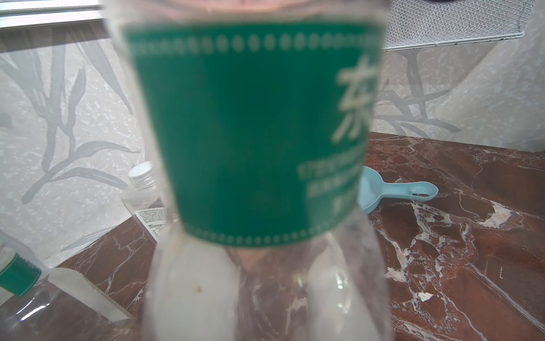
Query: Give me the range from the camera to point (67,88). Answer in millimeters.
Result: 381 millimeters
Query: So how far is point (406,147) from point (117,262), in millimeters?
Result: 685 millimeters
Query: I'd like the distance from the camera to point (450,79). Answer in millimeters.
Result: 468 millimeters
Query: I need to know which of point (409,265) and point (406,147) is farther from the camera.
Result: Point (406,147)
